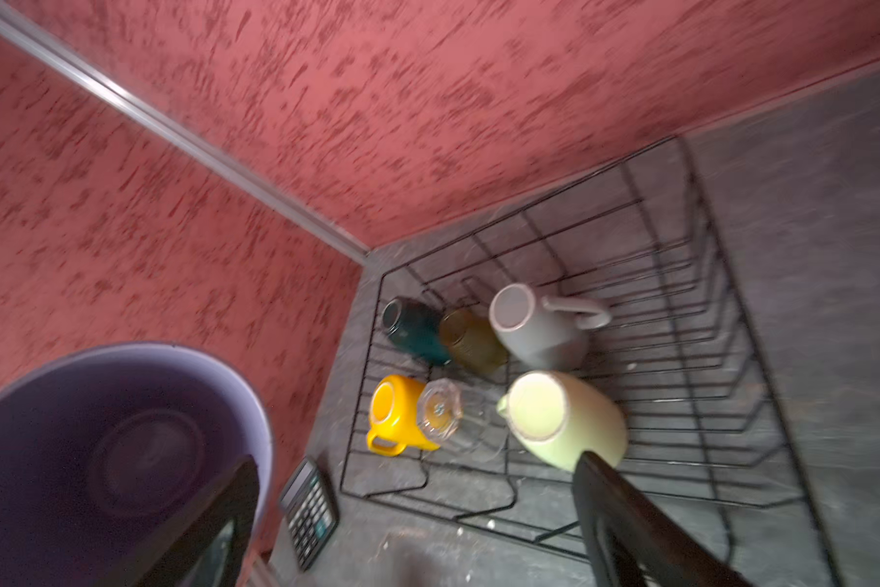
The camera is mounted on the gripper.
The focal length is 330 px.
Compared with the spot now at the image centre, does the dish rack at (x=617, y=239) slip out of the picture later or earlier when the camera turns right?
later
If the image were flipped left-to-right, on which side of the yellow mug at (x=392, y=414) would the cream mug at (x=561, y=418) be, left or right?
left
Working left-to-right across the frame, which of the cream mug at (x=561, y=418) and the yellow mug at (x=392, y=414) gets handled last, the cream mug at (x=561, y=418) or the yellow mug at (x=392, y=414)?
the cream mug
Which would a lidar pulse from the camera bounce back from sooner: the yellow mug at (x=392, y=414) or the cream mug at (x=561, y=418)?
the cream mug
Does the yellow mug at (x=392, y=414) fall short of being as close to the camera as the cream mug at (x=561, y=418)?
yes
